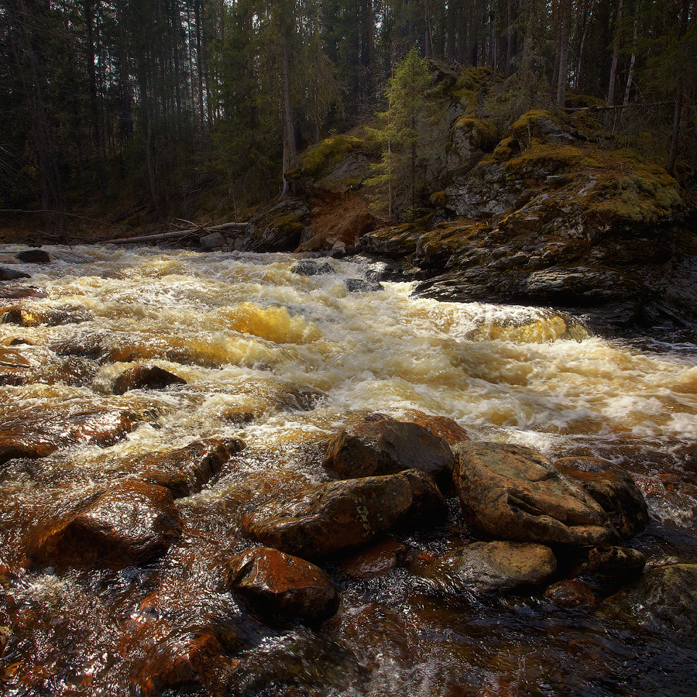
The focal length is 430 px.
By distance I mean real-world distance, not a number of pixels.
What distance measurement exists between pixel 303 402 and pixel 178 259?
11.8 metres

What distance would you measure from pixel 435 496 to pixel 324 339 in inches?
214

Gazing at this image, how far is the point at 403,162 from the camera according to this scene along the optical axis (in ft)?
55.0

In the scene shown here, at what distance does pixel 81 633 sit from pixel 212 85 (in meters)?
31.2

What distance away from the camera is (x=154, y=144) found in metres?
31.0

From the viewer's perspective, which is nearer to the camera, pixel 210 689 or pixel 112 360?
pixel 210 689

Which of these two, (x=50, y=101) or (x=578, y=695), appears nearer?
(x=578, y=695)

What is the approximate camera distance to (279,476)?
13.8ft

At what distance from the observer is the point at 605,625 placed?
2.69 m

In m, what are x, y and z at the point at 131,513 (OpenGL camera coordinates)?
(-1.65, -1.25, -3.28)

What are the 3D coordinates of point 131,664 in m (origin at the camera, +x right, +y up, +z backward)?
(-1.18, -1.71, -2.33)

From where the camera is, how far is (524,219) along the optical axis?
11.9 meters

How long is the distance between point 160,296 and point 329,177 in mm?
13962

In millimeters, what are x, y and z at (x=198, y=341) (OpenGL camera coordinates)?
(-2575, 113, -7391)

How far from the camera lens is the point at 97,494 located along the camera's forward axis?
3521mm

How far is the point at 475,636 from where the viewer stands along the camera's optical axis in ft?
8.70

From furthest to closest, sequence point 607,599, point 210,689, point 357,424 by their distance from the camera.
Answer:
point 357,424, point 607,599, point 210,689

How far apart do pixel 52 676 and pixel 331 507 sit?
185 cm

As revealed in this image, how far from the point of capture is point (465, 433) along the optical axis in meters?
5.34

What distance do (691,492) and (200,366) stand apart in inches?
249

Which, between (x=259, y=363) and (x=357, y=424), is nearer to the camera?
(x=357, y=424)

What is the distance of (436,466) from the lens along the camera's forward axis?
421cm

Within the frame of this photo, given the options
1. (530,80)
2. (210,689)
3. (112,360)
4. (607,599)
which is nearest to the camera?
(210,689)
